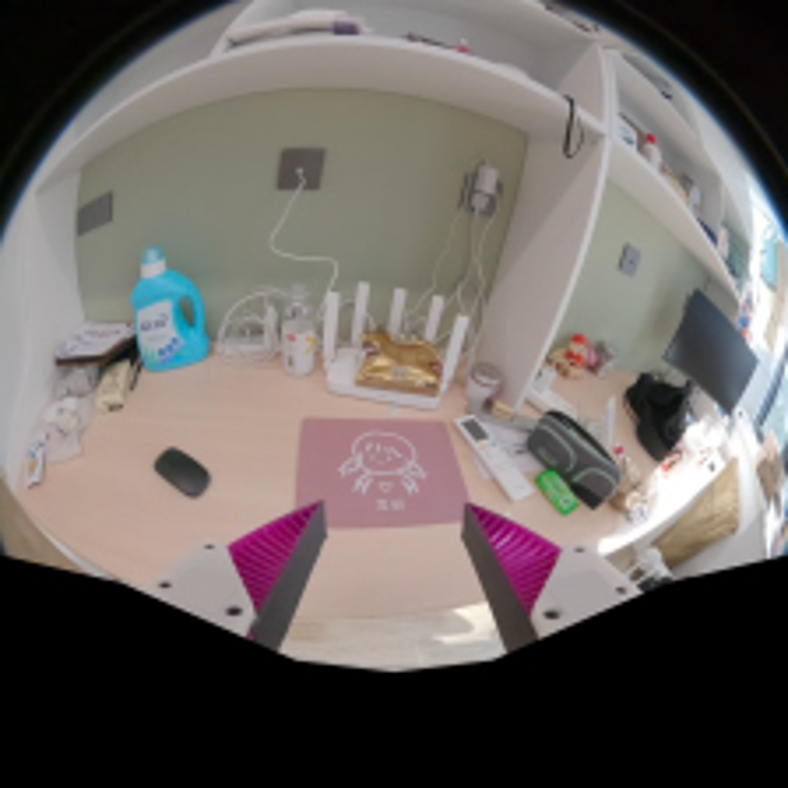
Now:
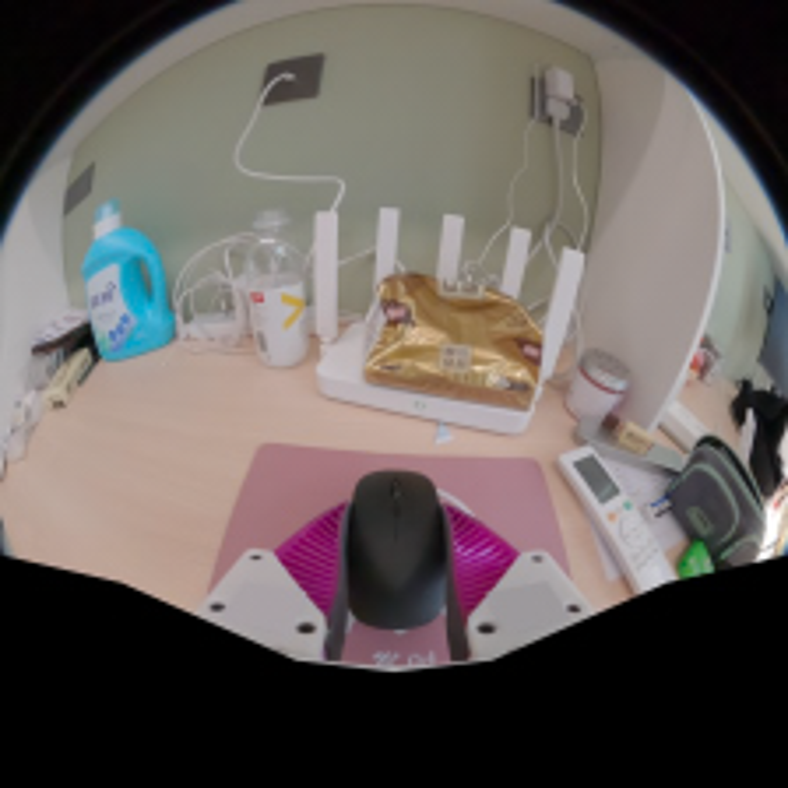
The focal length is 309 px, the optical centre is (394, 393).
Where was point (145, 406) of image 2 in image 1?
[212, 402]
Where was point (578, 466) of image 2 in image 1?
[464, 424]
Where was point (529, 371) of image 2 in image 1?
[436, 378]
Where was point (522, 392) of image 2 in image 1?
[433, 388]
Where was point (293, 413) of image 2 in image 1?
[315, 402]
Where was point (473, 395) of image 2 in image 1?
[408, 390]
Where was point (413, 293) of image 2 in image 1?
[378, 339]
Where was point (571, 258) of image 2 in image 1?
[460, 321]
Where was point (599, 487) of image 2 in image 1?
[478, 435]
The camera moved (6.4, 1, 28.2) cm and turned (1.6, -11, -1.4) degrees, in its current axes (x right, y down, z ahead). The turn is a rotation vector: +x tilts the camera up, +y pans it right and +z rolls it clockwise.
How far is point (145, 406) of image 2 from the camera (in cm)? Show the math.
Match in image 1: (212, 402)
Lens distortion: too large to triangulate
Depth ≈ 28.3 cm
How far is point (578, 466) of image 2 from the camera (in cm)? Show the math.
Match in image 1: (464, 424)
Lens distortion: too large to triangulate
Depth ≈ 23.8 cm
